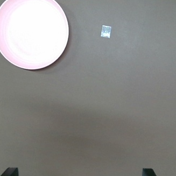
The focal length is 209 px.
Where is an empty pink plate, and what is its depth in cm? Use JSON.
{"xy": [31, 30], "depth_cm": 55.6}
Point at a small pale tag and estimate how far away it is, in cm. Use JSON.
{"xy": [106, 31], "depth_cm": 55.3}
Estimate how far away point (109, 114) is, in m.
0.58
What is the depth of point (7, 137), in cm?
60.2
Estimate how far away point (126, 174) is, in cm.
59.9
